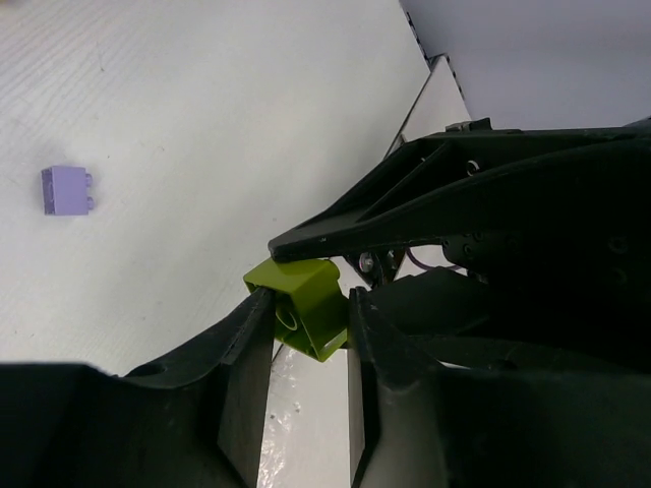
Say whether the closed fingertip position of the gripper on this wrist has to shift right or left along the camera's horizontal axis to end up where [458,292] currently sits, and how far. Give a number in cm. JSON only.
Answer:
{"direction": "right", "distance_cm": 6.1}

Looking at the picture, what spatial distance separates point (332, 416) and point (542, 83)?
579mm

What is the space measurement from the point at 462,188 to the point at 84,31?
29.8 cm

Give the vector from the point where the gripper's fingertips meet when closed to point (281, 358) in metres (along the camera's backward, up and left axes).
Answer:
(-0.282, -0.100, 0.038)

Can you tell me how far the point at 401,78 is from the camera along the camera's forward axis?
558 millimetres

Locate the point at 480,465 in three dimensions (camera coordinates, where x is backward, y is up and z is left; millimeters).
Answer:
(-29, -16, -12)

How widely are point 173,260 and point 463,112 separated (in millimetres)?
576

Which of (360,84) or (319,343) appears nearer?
(319,343)

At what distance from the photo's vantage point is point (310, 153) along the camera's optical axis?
0.442 m

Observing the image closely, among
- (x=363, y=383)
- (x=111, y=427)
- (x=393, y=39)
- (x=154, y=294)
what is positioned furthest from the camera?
(x=393, y=39)

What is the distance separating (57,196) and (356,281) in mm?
349

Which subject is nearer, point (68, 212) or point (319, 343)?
point (319, 343)

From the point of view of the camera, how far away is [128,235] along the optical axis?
308 millimetres

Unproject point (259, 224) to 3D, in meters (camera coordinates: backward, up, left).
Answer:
(-0.398, 0.026, 0.061)

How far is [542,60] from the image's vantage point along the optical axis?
576 mm

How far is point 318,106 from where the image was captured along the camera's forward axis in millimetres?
445

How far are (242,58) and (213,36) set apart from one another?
0.108ft

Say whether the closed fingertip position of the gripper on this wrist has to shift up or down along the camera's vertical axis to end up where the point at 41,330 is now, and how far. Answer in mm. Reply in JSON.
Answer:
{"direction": "down", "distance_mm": 39}

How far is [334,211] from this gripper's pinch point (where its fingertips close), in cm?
3.5

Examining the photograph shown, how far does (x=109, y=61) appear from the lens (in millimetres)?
290

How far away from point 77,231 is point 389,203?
0.242 meters

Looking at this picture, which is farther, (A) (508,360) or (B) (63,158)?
(B) (63,158)

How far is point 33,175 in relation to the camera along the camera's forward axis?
0.859 ft

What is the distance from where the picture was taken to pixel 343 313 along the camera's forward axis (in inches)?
5.67

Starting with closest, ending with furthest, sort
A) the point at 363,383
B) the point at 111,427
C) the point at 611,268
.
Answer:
the point at 111,427, the point at 363,383, the point at 611,268

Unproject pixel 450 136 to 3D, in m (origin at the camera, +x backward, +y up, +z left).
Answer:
(-0.150, 0.043, -0.049)

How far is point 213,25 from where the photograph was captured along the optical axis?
34.7 centimetres
